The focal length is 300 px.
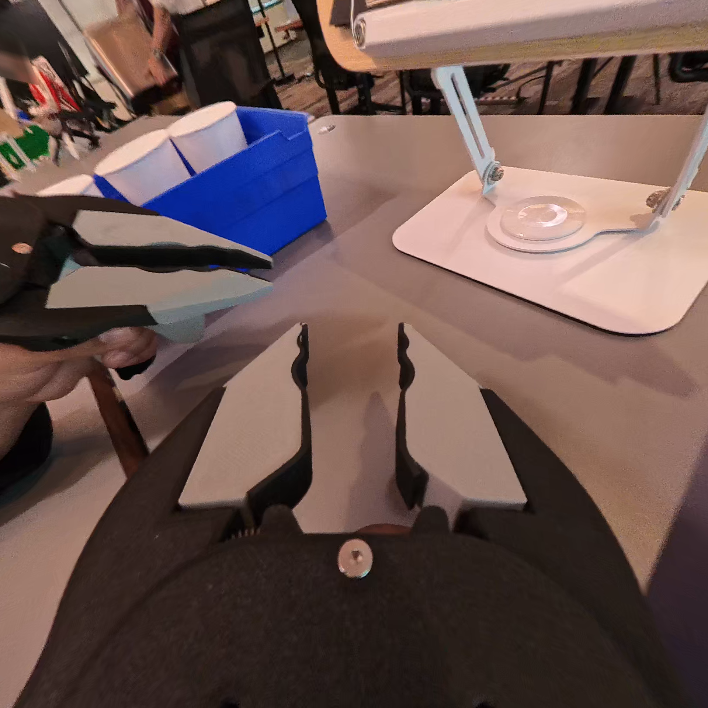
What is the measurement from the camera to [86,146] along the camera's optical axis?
44.02 inches

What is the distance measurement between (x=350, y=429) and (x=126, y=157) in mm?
374

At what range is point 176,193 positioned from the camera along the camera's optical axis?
249 millimetres

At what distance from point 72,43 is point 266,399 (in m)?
8.451

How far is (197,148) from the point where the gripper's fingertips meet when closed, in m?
0.342

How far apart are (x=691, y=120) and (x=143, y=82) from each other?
4.025m

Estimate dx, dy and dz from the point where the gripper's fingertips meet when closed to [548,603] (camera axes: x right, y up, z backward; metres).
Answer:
(0.030, -0.052, 0.108)

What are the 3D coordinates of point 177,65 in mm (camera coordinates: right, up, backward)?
(-1595, 2611, -2691)

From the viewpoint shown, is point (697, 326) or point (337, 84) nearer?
point (697, 326)

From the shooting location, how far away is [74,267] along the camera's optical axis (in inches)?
6.56

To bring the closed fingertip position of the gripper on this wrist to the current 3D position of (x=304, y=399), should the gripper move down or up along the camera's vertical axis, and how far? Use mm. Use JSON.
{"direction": "down", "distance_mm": 29}

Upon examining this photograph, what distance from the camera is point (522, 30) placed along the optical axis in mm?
125

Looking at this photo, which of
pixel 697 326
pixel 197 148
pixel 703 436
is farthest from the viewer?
pixel 197 148

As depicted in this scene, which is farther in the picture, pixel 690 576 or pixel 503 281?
pixel 503 281

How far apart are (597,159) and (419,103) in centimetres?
285.7

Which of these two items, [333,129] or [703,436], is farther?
[333,129]

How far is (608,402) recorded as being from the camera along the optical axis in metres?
0.164

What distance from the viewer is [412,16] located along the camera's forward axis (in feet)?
0.498

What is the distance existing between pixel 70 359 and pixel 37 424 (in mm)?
82

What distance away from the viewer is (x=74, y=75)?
11.960ft

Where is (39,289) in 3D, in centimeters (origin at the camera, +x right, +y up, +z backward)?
(-15.4, 3.2, -14.5)

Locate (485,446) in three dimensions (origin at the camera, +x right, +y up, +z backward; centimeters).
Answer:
(3.3, -2.3, -7.4)

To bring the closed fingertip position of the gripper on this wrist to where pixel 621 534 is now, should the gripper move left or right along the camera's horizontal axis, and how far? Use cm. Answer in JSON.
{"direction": "right", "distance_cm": 11.8}

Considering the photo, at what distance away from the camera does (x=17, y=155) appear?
1.235 metres

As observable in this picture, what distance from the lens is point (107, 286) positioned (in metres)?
0.146

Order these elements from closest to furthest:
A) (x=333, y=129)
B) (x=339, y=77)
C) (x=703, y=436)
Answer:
(x=703, y=436)
(x=333, y=129)
(x=339, y=77)

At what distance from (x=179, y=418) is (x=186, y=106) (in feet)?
12.588
